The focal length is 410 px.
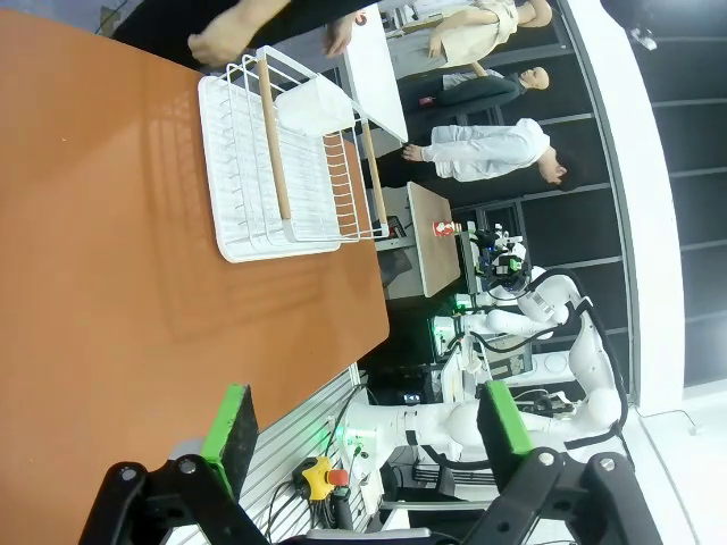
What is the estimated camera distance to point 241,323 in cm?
62.1

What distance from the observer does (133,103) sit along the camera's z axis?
0.46m

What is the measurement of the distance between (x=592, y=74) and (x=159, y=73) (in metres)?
4.60

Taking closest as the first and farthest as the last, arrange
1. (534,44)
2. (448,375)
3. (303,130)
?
(303,130), (448,375), (534,44)

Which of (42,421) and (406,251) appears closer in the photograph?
(42,421)

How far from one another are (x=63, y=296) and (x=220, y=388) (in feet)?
0.89

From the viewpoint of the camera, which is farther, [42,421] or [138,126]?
[138,126]

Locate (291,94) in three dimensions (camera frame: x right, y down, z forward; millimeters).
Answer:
(-138, -359, 741)

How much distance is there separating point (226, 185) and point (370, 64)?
3.277ft

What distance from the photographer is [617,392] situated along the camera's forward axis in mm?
855

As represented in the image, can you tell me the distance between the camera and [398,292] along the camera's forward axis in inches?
110.88

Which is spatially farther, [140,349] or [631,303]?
[631,303]

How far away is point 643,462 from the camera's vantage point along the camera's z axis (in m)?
2.89

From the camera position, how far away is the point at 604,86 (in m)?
3.56

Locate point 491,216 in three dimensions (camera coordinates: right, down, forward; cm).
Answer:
(150.7, -73.5, 462.4)

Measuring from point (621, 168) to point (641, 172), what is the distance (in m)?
0.23

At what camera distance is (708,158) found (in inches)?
129.37

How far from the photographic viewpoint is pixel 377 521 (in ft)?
3.74

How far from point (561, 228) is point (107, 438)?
15.601ft

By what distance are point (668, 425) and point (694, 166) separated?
2.83 meters

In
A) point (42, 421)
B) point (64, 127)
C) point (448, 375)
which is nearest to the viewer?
point (42, 421)

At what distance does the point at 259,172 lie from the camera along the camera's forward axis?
2.309 ft

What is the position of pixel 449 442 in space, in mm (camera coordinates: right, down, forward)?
(223, 417, 985)
